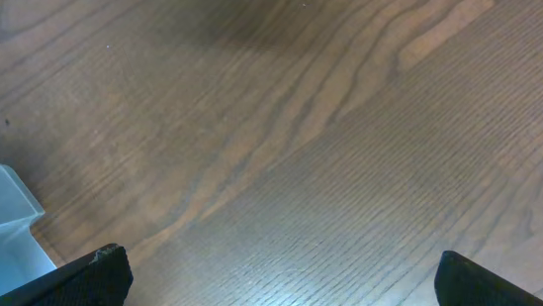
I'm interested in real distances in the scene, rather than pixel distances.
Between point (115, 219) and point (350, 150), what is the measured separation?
22.4 cm

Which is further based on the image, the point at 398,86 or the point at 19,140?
the point at 19,140

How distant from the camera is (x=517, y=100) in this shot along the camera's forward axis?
27.3cm

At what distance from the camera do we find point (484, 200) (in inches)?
10.74

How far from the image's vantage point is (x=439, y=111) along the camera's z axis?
278 mm

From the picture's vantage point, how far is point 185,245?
292 millimetres

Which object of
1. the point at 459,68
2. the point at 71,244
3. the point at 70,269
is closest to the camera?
the point at 70,269

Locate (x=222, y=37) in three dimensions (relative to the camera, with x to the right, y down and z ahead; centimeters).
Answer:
(-4.5, -10.5, 29.4)

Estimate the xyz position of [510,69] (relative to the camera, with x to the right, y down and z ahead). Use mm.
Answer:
(209, -72, 274)

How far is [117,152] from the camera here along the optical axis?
0.980 feet

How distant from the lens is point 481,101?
27.5 cm

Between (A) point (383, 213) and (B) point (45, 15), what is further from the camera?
(B) point (45, 15)

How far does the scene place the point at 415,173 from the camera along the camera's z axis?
0.912ft

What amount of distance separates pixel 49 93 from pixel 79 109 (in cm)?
3.3

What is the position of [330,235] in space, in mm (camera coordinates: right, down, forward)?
(53, 73, 282)

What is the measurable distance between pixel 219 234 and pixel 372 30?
228 millimetres

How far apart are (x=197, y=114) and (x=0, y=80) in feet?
0.638

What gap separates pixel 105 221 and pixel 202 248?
9.4 cm

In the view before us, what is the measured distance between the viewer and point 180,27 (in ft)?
0.974

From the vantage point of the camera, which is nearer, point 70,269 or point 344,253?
point 70,269

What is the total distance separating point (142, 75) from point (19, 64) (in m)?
0.122

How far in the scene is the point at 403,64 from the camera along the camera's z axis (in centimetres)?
28.1

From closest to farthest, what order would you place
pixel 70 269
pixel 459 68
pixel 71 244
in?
pixel 70 269 < pixel 459 68 < pixel 71 244
